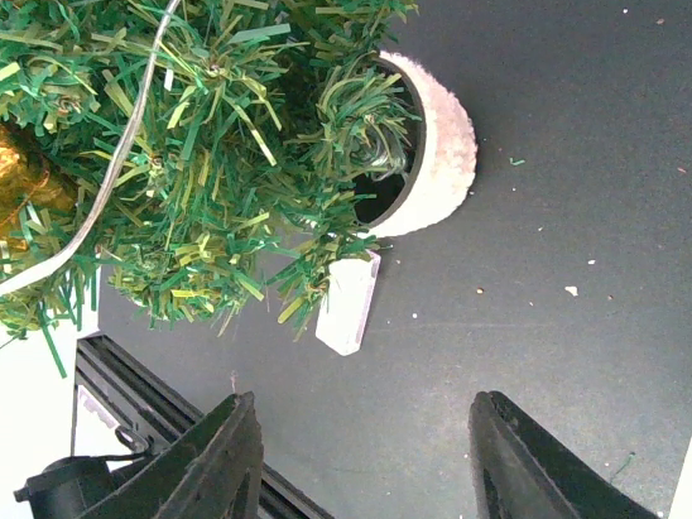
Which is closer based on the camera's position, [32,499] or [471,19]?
[471,19]

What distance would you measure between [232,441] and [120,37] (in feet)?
0.279

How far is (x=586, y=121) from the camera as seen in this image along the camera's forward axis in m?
0.249

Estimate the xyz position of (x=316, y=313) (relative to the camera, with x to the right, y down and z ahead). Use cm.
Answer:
(-2.3, 4.2, 39.0)

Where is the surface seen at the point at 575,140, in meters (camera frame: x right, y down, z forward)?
(0.120, -0.062, 0.254)

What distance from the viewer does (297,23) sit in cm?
14.1

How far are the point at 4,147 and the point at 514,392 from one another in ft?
0.864

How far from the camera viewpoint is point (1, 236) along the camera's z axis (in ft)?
0.417

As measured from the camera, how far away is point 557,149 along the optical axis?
26.0cm

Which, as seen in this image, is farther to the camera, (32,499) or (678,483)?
(32,499)

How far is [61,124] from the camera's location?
11.8 cm

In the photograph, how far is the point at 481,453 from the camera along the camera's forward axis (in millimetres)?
91

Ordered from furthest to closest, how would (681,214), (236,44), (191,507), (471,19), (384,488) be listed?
(384,488)
(471,19)
(681,214)
(236,44)
(191,507)

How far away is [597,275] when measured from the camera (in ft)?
0.817

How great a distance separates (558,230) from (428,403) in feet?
0.454

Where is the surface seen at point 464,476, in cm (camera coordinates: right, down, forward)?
(7.3, 13.4, 30.6)

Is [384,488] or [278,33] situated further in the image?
[384,488]

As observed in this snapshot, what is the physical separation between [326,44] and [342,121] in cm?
2.3

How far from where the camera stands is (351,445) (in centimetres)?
37.1

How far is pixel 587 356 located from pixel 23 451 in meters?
0.798

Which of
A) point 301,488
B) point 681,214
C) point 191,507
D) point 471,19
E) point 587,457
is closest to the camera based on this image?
point 191,507

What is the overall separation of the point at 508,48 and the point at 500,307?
0.486 feet

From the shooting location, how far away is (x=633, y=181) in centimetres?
23.6
